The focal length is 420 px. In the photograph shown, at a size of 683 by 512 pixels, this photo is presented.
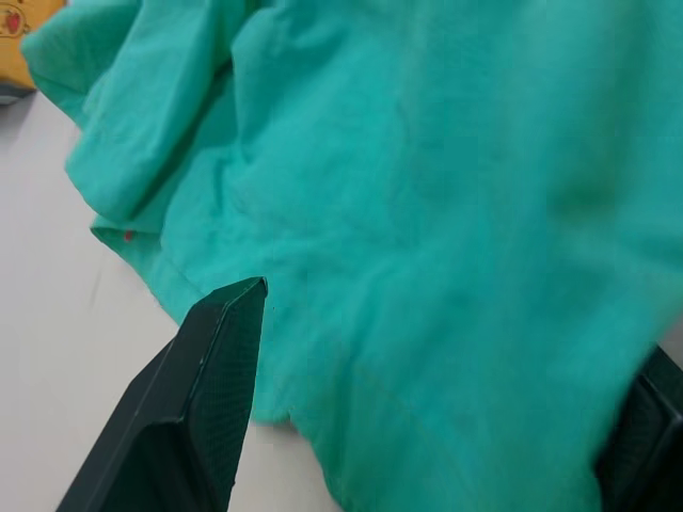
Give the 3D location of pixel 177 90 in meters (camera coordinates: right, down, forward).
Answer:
(-0.064, -0.064, 0.161)

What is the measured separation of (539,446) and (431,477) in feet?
0.107

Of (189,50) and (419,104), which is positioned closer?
(419,104)

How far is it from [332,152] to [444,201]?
0.043 m

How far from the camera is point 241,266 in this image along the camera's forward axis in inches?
5.48

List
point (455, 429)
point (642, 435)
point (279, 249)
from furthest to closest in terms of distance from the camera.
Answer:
1. point (279, 249)
2. point (455, 429)
3. point (642, 435)

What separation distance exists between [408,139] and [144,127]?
116 mm

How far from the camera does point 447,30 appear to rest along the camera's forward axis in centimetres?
8.7

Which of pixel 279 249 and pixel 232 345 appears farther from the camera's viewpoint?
pixel 279 249

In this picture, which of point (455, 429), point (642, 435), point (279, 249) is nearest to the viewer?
point (642, 435)

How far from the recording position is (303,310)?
0.121 m

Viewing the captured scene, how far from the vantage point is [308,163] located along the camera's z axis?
0.131 m

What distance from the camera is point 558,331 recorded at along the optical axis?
0.069 m

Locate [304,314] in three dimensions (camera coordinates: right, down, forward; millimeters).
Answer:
(-11, 17, 120)

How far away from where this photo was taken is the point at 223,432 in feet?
0.229

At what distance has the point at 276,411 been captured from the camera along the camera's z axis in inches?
4.84

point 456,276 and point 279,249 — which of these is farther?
point 279,249

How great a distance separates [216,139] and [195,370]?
0.128 metres

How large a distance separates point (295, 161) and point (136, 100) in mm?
84

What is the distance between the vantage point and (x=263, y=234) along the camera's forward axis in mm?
138

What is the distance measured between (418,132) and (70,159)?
0.524ft

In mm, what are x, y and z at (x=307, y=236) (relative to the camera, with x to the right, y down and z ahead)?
(-10, -6, 126)

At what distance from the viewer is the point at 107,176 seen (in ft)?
0.564
